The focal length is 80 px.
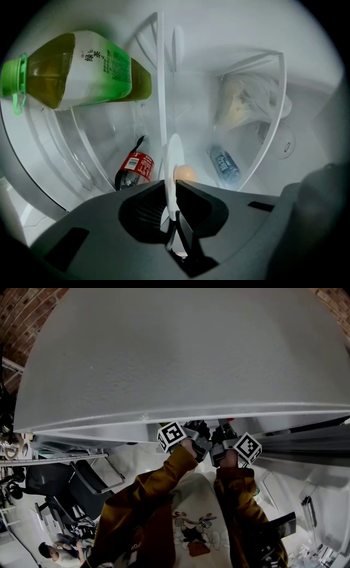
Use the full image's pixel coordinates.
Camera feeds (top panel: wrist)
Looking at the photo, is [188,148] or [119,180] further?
[188,148]

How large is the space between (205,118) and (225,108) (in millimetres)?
108

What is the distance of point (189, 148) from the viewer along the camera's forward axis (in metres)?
0.448

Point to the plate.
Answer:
[173,155]

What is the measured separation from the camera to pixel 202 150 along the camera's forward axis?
0.445 m

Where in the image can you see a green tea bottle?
(82, 68)

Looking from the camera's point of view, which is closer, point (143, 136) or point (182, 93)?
point (182, 93)

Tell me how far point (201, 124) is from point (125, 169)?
1.160 ft

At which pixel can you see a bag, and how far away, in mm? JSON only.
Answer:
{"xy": [246, 101], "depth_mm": 207}

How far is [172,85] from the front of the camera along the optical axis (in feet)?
0.977

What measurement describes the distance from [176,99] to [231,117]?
23.1 centimetres

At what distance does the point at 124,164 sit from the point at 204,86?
410 millimetres

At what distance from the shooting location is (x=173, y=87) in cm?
30.4

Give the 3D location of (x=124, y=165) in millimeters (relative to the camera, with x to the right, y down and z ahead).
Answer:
(-149, 78, 222)

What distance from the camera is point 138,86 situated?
0.161m

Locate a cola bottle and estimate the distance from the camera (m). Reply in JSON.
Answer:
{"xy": [134, 169], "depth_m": 0.215}

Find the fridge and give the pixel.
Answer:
(306, 66)

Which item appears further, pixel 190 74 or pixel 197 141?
pixel 197 141

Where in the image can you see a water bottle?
(224, 164)

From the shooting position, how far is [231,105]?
0.775 ft

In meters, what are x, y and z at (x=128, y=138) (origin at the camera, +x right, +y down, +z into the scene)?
(-0.243, -0.006, 0.410)

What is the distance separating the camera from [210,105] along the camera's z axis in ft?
1.075

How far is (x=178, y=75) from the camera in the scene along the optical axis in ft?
0.907
